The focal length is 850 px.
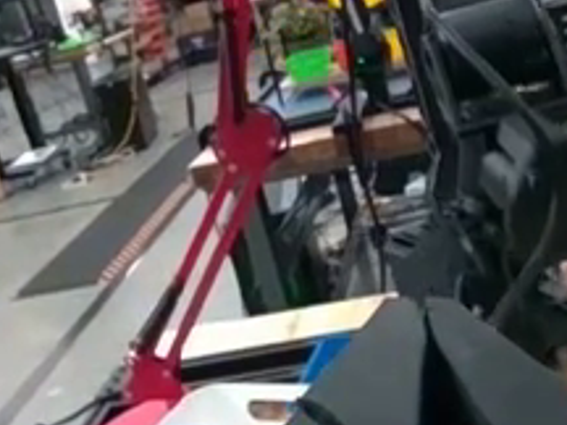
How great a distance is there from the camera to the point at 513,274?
0.696 meters

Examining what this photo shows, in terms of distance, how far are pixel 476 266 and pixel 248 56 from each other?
0.259 meters

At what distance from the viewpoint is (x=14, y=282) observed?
407.3 centimetres

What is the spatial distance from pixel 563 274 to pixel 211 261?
35.5 centimetres

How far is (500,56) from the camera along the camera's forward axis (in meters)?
0.645

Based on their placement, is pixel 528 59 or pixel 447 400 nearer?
pixel 447 400

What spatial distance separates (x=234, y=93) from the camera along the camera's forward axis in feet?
2.121

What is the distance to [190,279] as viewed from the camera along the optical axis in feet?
2.353

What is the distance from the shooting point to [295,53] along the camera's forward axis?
2357 mm

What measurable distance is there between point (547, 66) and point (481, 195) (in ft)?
0.378

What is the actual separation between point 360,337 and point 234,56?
56.5 centimetres

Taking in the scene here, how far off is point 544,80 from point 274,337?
39.5cm

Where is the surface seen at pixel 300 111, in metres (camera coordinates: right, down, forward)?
(0.044, -0.240, 2.015)

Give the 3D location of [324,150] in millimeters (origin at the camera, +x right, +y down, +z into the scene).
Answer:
(91, -133, 1823)

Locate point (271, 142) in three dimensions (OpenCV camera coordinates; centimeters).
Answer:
(-0.8, -5.4, 66.1)

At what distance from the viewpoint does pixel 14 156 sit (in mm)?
5712

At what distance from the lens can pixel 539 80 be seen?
0.650 metres

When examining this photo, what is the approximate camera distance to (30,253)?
4.485m

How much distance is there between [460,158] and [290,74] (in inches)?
66.72
